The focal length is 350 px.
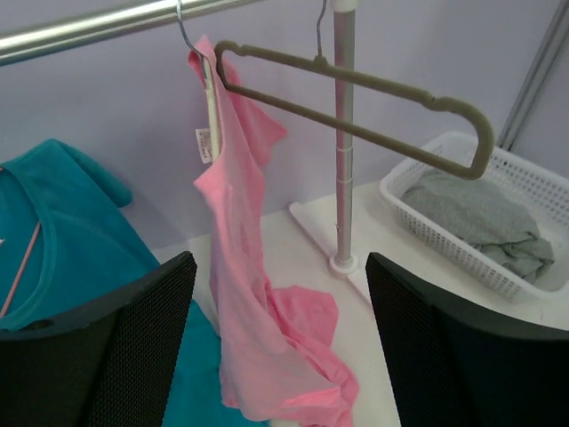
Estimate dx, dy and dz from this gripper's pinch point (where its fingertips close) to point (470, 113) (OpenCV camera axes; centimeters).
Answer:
(14.7, -10.0, 12.0)

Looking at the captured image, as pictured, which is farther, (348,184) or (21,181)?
(348,184)

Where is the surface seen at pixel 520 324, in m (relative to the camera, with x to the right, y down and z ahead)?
(0.053, 0.024, 0.077)

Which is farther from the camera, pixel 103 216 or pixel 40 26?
pixel 103 216

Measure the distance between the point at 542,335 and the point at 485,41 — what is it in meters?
0.75

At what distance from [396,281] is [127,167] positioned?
1.891ft

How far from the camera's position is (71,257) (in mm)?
424

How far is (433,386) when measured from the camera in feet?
0.28

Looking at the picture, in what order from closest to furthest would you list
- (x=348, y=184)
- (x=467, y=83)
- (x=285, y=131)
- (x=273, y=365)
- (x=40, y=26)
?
(x=40, y=26) → (x=273, y=365) → (x=348, y=184) → (x=285, y=131) → (x=467, y=83)

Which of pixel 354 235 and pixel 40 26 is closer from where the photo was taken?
pixel 40 26

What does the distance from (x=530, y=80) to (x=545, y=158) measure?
0.591ft

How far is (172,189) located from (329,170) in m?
0.33

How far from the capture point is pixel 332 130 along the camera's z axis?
26.70 inches

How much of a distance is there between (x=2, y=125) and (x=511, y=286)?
2.627ft

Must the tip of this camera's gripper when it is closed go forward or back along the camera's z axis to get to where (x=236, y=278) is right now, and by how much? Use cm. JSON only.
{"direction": "forward", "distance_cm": 8.9}

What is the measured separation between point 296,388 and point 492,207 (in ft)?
1.57

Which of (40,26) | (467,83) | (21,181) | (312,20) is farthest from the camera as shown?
(467,83)

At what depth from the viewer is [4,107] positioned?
0.46 metres

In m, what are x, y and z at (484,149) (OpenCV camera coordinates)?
(0.157, -0.053, 0.271)

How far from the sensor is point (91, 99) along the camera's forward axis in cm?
49.2

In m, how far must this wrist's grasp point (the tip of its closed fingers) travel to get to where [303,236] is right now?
0.59

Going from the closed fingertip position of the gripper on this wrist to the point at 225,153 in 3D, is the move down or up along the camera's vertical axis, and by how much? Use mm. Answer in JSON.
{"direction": "up", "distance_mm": 66}

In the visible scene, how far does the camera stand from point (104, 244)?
1.563ft

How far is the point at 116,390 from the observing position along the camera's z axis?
0.08 meters

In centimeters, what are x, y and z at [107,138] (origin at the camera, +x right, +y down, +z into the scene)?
(-28.1, -12.3, 54.1)

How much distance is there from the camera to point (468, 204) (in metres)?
0.62

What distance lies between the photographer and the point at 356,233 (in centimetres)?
72.9
